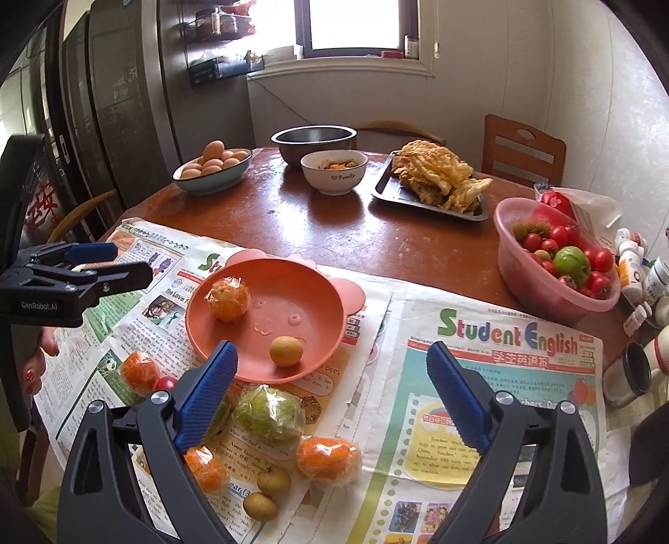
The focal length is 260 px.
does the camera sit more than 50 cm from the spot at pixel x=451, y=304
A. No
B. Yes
A
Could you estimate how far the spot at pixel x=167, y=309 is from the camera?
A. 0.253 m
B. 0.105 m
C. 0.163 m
A
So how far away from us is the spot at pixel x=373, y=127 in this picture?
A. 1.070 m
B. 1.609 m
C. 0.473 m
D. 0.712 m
A
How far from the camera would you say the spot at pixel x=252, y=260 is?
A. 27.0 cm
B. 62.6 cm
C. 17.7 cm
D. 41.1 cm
A
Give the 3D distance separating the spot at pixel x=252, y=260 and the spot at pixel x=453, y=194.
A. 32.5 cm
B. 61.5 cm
A
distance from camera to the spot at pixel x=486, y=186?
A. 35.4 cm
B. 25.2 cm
A
